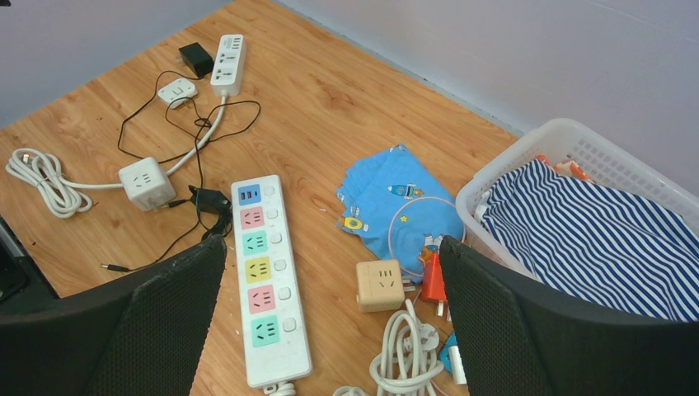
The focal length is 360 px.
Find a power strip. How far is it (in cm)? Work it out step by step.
Pixel: (229, 61)
Edge pixels: (214, 63), (242, 67)
Span in the image = sqrt((242 - 214)^2 + (67 - 63)^2) = 28 px
Real span ≈ 5.9 cm
Distance = focal length * real span / span in the image = 360 * 5.9 / 28 = 75.9 cm
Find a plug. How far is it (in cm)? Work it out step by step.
Pixel: (144, 179)
Edge pixels: (135, 162), (157, 206)
Span in the image = sqrt((157 - 135)^2 + (206 - 162)^2) = 49 px
Real span ≈ 7.4 cm
Distance = focal length * real span / span in the image = 360 * 7.4 / 49 = 54.4 cm
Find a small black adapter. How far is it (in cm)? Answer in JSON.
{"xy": [197, 59], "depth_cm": 72.7}
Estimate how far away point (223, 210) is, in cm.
55.6
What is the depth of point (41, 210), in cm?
57.6
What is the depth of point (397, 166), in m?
0.593
